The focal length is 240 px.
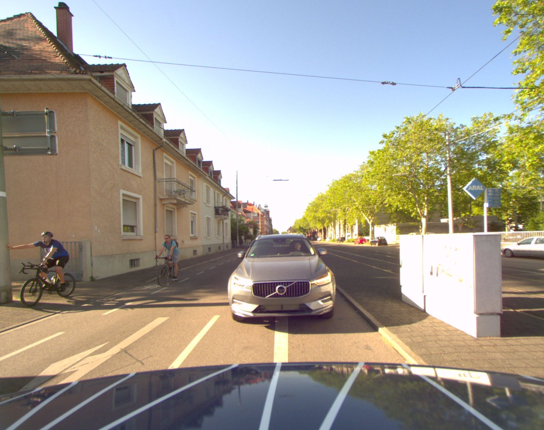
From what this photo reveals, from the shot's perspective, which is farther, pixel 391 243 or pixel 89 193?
pixel 391 243

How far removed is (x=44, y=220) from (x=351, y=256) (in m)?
16.8

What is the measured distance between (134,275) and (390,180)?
28804 millimetres

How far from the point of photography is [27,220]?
9.58 m

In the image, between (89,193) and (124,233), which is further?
(124,233)

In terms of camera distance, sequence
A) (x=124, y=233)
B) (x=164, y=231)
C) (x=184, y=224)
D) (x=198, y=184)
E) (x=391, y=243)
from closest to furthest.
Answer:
(x=124, y=233)
(x=164, y=231)
(x=184, y=224)
(x=198, y=184)
(x=391, y=243)

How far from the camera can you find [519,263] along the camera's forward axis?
1236cm

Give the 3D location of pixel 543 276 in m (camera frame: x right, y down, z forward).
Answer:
(9.35, 2.11, 7.91)

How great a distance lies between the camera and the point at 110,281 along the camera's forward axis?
981cm

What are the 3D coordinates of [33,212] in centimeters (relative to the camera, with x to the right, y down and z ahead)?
(-904, -4, 959)

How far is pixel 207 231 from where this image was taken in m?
24.4

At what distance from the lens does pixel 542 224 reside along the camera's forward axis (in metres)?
22.5

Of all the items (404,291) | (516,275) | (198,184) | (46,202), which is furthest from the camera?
(198,184)

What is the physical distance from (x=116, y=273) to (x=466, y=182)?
108 ft

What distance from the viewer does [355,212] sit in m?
52.3

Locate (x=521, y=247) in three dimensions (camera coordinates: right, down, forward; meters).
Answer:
(15.85, 2.11, 14.83)

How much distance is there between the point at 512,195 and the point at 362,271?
159 feet

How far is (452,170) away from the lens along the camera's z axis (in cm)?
2700

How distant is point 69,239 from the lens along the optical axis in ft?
31.0

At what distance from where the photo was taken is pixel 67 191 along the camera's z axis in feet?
31.5

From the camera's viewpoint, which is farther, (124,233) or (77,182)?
(124,233)

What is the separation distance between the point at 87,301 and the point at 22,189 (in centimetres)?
585

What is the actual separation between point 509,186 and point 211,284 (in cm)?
5395
